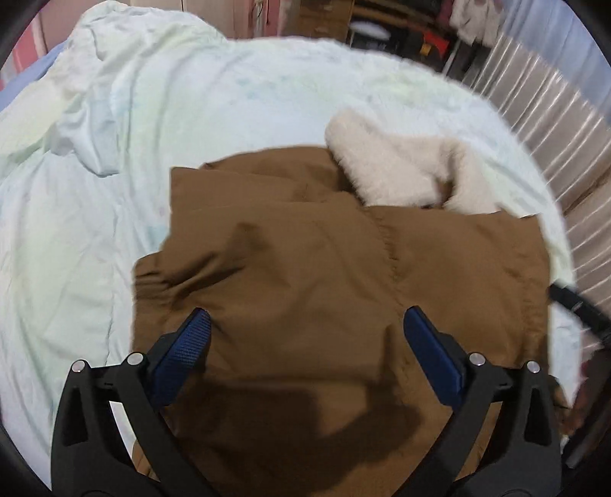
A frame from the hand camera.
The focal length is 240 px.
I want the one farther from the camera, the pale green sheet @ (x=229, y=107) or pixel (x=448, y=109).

pixel (x=448, y=109)

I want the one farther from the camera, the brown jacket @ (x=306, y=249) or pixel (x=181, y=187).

pixel (x=181, y=187)

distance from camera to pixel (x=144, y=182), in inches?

9.0

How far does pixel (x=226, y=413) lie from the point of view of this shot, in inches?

3.9

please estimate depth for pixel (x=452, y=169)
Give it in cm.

27.4

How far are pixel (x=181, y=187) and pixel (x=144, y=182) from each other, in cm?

13.1

